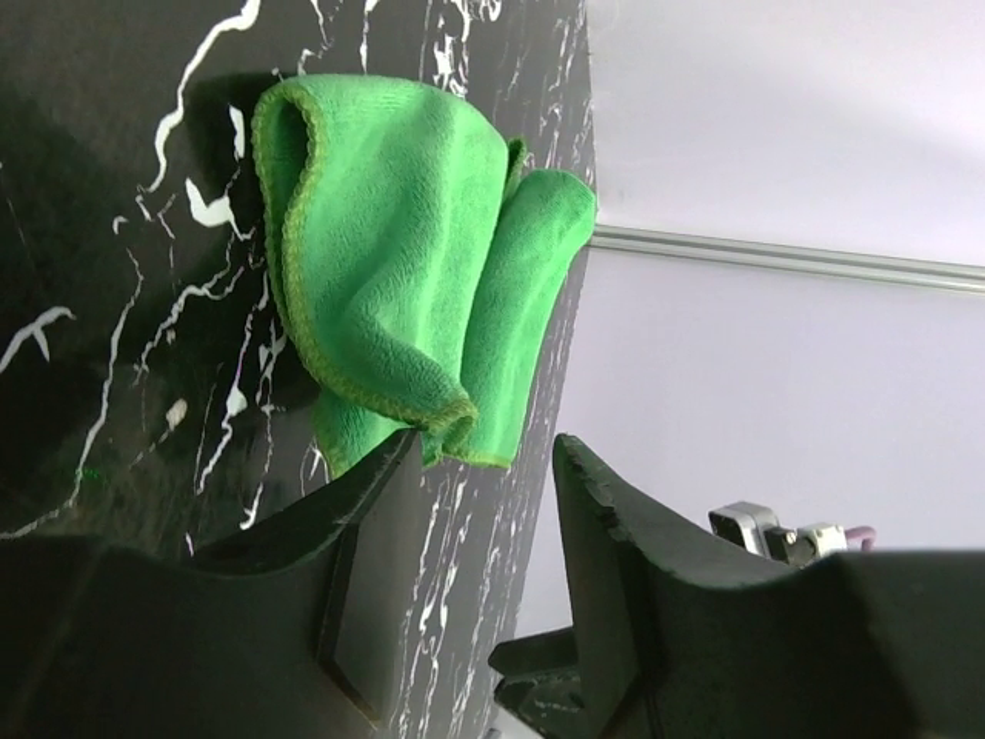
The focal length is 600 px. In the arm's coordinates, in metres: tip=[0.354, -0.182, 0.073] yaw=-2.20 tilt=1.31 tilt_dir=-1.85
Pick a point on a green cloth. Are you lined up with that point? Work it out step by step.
Green cloth: at (419, 257)
Where the gripper would land if it went straight down: (250, 408)
Offset right in the picture ~ 0.051 m
Offset up in the picture ~ 0.030 m
Picture right, in the arm's axes = (cos(yaw), sin(yaw)) = (cos(-2.20), sin(-2.20)) = (-0.589, -0.808)
Picture up, in the arm's axes = (-sin(yaw), cos(yaw)) = (0.808, -0.589)
Move = offset right * picture right + offset up * picture up = 0.051 * (-0.589, -0.808) + 0.030 * (0.808, -0.589) = (-0.006, -0.059) m
New position = tip + move = (0.354, -0.182) + (-0.006, -0.059) = (0.348, -0.241) m
Length of the move = sqrt((-0.006)**2 + (-0.059)**2) = 0.059 m
Lined up (within 0.02 m)? 0.059 >= 0.02, so no
